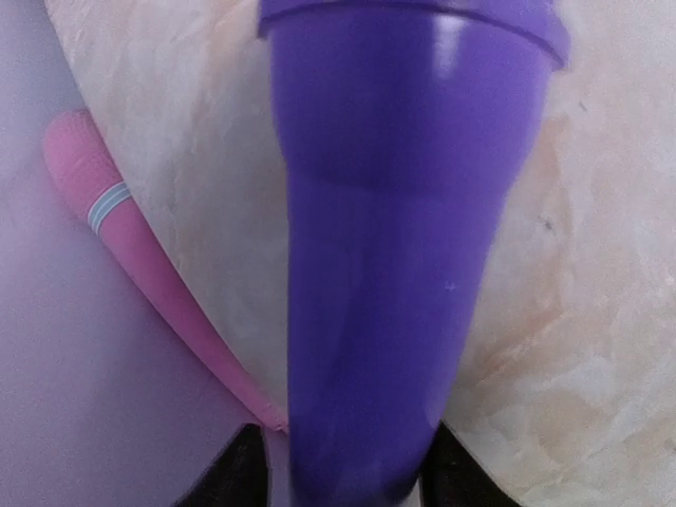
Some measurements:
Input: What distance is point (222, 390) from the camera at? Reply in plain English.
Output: Roughly 16.6 centimetres from the viewpoint.
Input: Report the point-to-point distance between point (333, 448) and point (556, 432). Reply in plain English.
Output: Around 6.1 centimetres, point to point.
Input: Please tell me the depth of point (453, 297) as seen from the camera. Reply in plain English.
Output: I'd say 6.1 centimetres.
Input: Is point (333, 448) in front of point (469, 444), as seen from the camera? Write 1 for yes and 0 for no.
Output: 1
